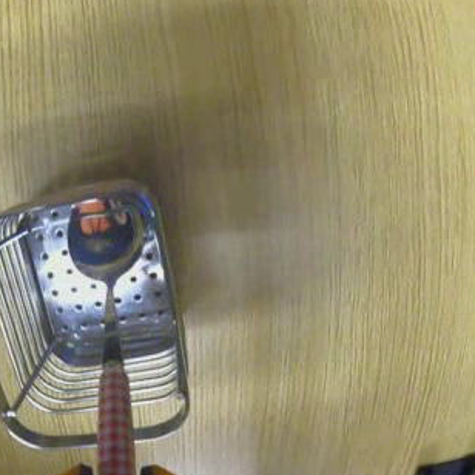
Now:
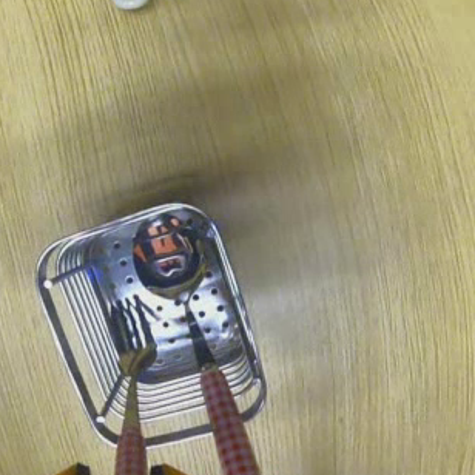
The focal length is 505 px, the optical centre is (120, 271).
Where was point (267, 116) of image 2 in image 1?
[239, 90]
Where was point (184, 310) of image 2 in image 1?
[117, 292]
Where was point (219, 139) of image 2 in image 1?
[181, 109]
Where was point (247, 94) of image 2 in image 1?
[221, 64]
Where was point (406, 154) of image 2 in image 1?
[385, 152]
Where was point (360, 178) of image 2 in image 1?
[329, 170]
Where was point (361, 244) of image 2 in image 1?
[318, 241]
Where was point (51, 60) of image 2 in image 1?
[10, 4]
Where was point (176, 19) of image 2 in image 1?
out of view
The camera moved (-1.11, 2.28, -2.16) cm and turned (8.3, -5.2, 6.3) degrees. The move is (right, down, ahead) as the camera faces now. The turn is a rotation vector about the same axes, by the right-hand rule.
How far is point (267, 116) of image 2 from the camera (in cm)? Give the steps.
In image 1: (239, 90)
Lens distortion: too large to triangulate
Depth ≈ 26.3 cm
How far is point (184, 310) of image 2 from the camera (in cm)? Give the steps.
In image 1: (117, 292)
Lens distortion: too large to triangulate
Depth ≈ 27.6 cm
